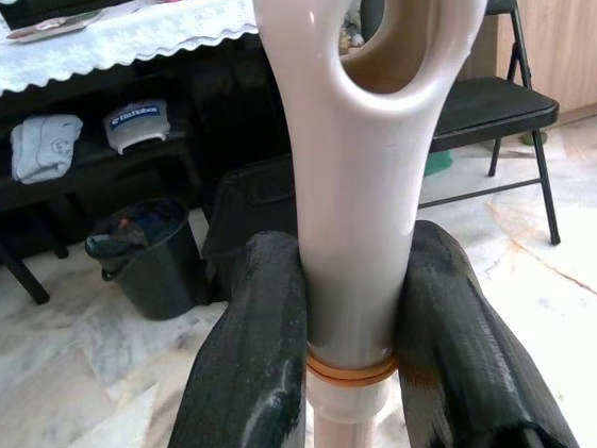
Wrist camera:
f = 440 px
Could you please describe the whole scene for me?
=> Two black gripper fingers are close to a pale, tube-like object with a looped end and an orange ring around it, held in the middle of the view. Behind it are a marble-patterned floor, a dark bucket with things inside, and a black folding chair. On the left, a white lace-edged cloth covers a surface above a dark shelf holding a folded cloth and a cap-like item.
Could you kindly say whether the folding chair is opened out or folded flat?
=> Opened out.
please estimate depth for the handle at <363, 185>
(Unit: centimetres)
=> 6.5 cm.
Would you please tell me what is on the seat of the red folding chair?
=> The folding chair is black, and its seat looks empty.
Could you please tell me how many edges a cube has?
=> A cube has twelve edges.
